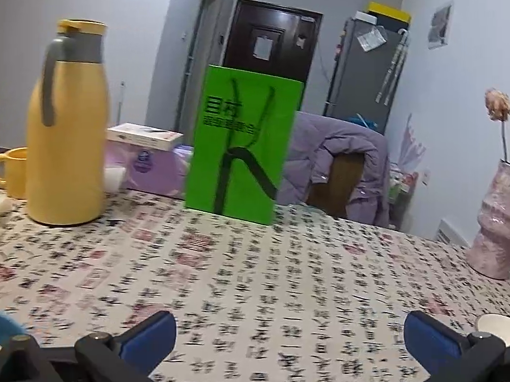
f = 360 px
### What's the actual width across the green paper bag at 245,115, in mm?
Approx. 175 millimetres.

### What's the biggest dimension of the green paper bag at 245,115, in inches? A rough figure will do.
Approx. 11 inches.

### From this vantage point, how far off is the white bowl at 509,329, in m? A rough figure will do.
Approx. 0.41 metres.

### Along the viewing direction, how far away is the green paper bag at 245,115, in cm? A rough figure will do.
Approx. 62 centimetres.

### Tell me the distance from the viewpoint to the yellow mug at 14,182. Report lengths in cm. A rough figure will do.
Approx. 51 centimetres.

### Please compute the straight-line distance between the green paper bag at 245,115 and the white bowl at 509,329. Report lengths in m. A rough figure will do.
Approx. 0.55 metres.

